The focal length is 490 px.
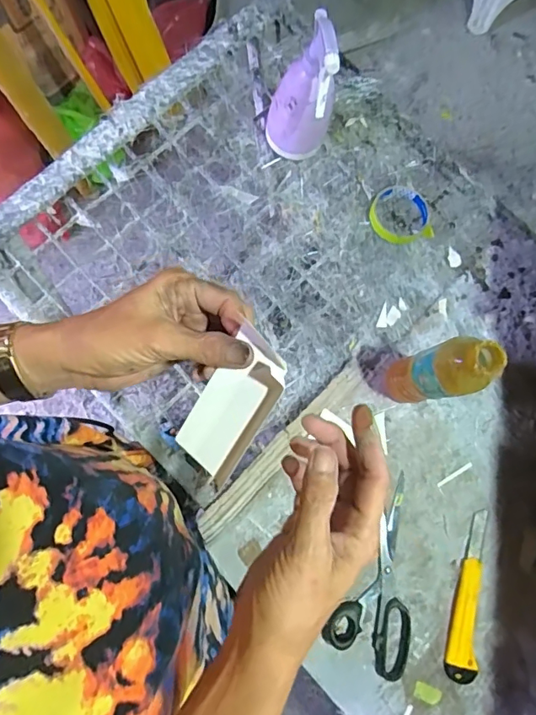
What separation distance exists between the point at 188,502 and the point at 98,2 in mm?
1402

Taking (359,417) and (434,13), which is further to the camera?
(434,13)

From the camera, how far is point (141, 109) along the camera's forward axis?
27.12 inches

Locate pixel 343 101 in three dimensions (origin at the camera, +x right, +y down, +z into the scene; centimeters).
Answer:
(11.2, -38.1, 73.0)

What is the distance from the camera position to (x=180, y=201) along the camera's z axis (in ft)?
2.273

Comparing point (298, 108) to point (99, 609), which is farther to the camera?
point (298, 108)

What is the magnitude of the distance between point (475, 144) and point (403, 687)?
5.144 ft

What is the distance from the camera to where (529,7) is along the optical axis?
1.664 meters

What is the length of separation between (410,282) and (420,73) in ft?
4.238

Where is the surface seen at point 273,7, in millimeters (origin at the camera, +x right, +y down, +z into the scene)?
(8, -531, 743)

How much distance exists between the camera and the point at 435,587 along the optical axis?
2.054 ft

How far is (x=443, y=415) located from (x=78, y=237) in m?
0.555

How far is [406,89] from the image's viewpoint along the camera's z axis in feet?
5.327

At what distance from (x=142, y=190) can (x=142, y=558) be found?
517mm

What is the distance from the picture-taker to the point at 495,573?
2.078 ft

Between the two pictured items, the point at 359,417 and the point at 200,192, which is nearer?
the point at 359,417

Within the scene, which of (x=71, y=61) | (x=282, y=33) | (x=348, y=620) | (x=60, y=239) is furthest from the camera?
(x=71, y=61)

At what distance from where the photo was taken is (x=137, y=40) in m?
1.436

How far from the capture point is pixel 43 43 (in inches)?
54.37

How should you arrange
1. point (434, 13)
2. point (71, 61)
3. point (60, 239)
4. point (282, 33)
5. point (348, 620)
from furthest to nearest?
point (434, 13) → point (71, 61) → point (282, 33) → point (60, 239) → point (348, 620)

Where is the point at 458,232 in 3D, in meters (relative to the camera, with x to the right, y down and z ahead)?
(0.279, -0.183, 0.716)

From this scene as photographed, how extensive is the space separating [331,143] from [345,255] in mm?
171

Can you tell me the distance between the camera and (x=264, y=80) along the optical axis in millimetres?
747
